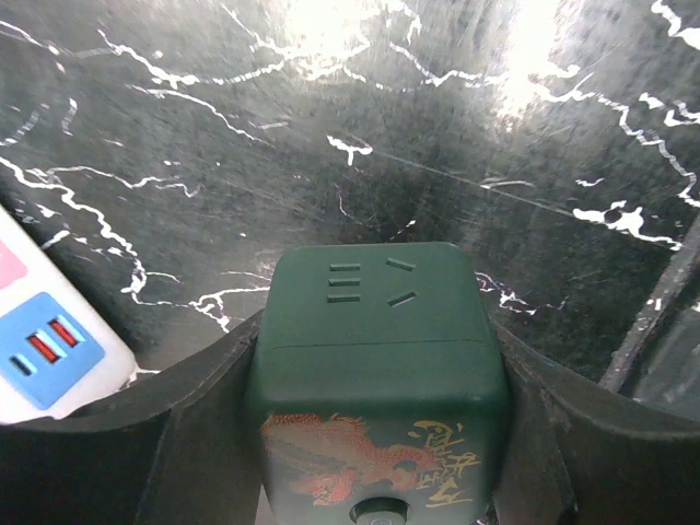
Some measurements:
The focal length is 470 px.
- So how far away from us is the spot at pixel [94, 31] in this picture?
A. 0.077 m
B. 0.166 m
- B
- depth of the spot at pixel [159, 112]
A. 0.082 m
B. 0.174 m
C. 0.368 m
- B
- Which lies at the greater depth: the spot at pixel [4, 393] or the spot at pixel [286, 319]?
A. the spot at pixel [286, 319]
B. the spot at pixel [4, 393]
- B
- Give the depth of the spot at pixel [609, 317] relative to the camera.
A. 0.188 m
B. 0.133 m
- A
